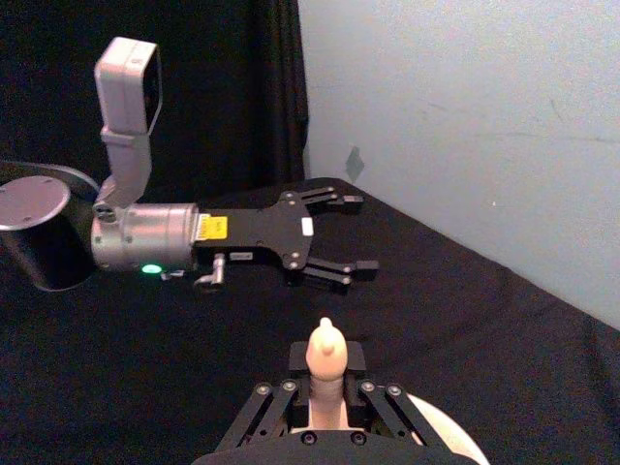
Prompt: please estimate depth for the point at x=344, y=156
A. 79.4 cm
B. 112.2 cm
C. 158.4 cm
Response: A

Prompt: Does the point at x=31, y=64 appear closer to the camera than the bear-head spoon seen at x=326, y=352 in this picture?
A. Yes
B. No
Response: B

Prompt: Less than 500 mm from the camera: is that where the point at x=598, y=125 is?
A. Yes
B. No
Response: A

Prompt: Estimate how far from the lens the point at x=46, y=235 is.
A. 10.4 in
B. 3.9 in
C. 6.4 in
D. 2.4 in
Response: A

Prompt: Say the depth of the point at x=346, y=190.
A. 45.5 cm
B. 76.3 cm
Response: B

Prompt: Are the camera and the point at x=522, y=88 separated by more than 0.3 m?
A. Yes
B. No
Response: A

